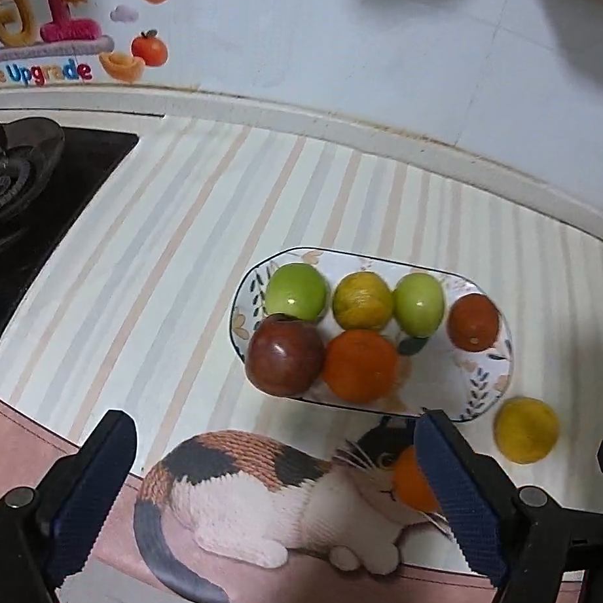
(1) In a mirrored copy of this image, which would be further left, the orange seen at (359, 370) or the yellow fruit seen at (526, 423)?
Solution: the yellow fruit
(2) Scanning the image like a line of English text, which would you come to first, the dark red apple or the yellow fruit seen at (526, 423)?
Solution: the dark red apple
